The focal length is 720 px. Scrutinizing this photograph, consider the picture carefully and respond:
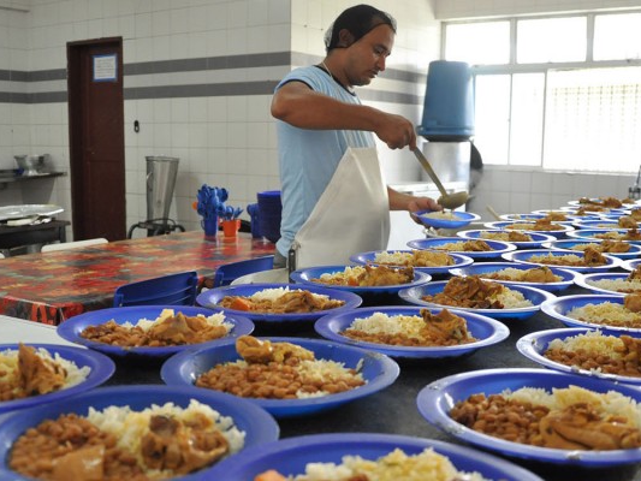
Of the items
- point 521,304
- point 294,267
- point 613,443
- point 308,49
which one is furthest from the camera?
point 308,49

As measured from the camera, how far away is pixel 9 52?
26.2ft

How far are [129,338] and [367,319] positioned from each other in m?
0.48

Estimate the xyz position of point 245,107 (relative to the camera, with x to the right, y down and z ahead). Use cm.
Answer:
(-67, -119, 642)

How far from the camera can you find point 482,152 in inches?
323

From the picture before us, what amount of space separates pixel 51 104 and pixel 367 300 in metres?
7.03

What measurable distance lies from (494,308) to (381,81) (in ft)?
19.3

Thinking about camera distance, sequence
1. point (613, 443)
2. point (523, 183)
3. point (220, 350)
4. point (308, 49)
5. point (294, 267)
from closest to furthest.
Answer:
point (613, 443) < point (220, 350) < point (294, 267) < point (308, 49) < point (523, 183)

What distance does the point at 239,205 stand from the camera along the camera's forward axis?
666 centimetres

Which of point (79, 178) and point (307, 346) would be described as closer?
point (307, 346)

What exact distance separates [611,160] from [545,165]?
0.68 metres

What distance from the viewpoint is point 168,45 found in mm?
6841

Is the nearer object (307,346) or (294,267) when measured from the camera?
(307,346)

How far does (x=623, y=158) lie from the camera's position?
7384mm

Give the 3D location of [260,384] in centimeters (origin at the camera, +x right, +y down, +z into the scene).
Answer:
(-9, 22, 109)

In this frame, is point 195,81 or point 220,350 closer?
point 220,350

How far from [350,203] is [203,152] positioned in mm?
4574

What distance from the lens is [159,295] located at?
9.13 ft

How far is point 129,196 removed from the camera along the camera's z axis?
7412 millimetres

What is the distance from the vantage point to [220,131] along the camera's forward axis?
6.64 meters

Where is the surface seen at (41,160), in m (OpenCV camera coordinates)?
(-3.08, -0.88, 7.94)

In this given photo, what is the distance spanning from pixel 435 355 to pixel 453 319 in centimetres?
16

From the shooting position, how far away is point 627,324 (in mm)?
1548
